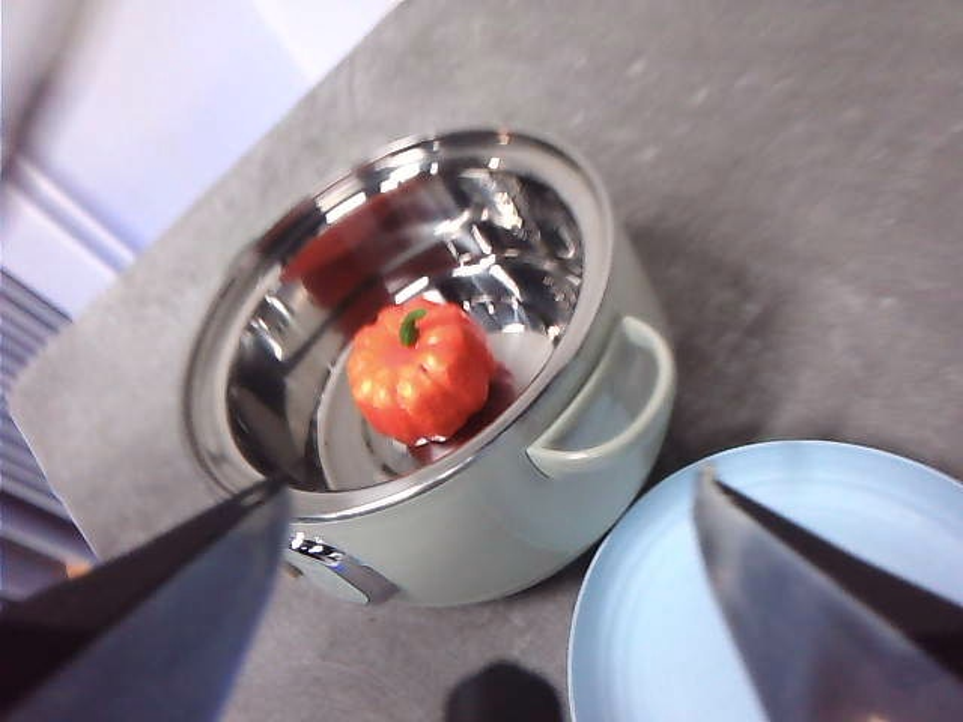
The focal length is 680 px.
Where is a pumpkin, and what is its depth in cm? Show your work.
Pixel: (419, 361)
Edge pixels: (367, 419), (471, 321)
Size in the image = sqrt((471 - 367)^2 + (419 - 321)^2) = 143 px
Real size: about 7.4 cm
Distance = focal length * real size / size in the image = 680 * 7.4 / 143 = 35.2 cm
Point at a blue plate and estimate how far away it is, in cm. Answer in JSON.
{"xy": [653, 655], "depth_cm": 31.6}
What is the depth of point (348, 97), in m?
0.786
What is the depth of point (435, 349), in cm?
34.0
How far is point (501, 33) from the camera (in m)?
0.716
